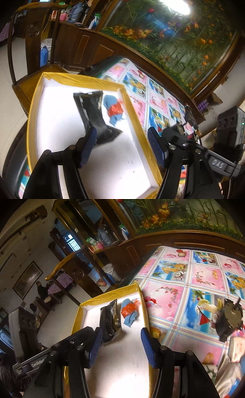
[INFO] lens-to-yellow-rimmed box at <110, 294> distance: 0.309 m
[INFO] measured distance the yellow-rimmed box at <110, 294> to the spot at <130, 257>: 1.270 m
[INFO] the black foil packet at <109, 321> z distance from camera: 0.235 m
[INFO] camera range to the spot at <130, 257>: 1.342 m
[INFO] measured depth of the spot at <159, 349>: 0.074 m
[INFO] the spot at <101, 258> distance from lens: 1.894 m
